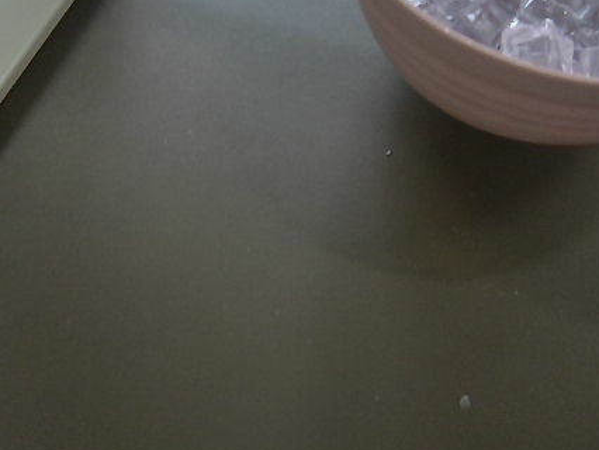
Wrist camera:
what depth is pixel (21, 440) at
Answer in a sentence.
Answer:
From where the picture was taken, pixel (21, 440) is about 26 cm away.
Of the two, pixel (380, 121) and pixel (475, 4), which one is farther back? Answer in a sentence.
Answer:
Given pixel (380, 121) and pixel (475, 4), the farther one from the lens is pixel (380, 121).
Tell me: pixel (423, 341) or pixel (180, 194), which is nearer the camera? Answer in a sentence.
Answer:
Pixel (423, 341) and pixel (180, 194) differ in depth, and the closer of them is pixel (423, 341).
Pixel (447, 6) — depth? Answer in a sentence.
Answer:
Relative to the camera, pixel (447, 6) sits at a depth of 28 cm.
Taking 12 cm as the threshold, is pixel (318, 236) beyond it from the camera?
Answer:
yes
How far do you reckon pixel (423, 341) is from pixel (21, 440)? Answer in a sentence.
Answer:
The 3D distance between pixel (423, 341) and pixel (21, 440) comes to 16 cm.
